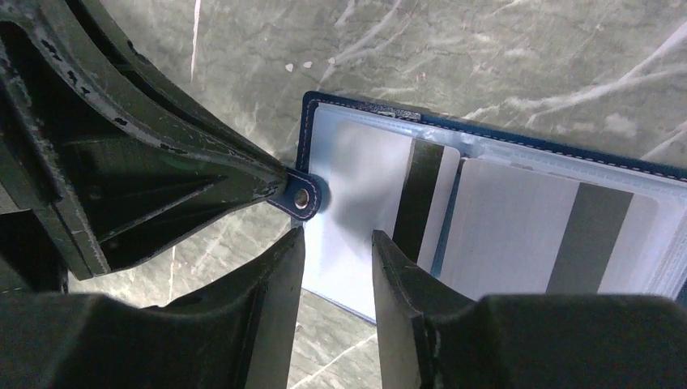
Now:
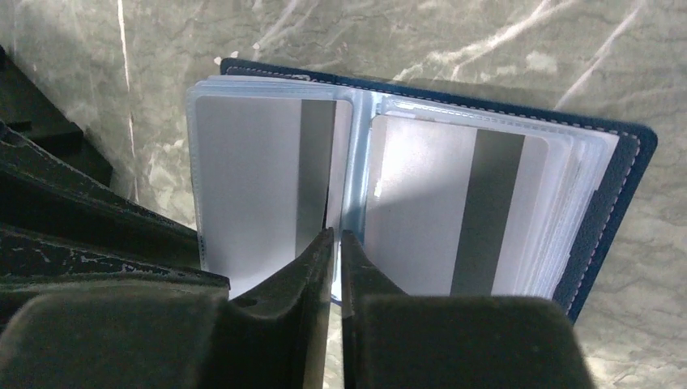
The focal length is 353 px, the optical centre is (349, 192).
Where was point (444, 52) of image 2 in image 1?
[523, 99]
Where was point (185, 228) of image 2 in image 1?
moved
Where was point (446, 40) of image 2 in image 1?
[528, 88]
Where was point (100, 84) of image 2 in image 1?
[164, 69]
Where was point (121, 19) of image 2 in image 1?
[196, 12]
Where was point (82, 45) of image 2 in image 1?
[151, 30]
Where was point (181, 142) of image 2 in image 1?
hidden
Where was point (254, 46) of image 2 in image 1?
[330, 60]
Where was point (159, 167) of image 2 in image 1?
hidden
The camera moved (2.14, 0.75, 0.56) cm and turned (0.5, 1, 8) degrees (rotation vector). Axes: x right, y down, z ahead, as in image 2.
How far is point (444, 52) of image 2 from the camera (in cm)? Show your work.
In image 1: (523, 99)
Lens distortion: small
Without the rotation = (523, 99) rotated by (-0.5, -1, -8) degrees = (501, 80)
Shift in x = 501 - 444 = 57 px
Pixels from centre = 501 - 349 = 152 px
Depth = (focal length × move right - pixels from centre × move ahead) / shift = (353 × 2.14 - 152 × 0.56) / 57 = (755.42 - 85.12) / 57 = 670.3 / 57 = 11.8 cm
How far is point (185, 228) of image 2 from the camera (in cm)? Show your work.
In image 1: it moved, so can't triangulate
Depth ≈ 13.3 cm
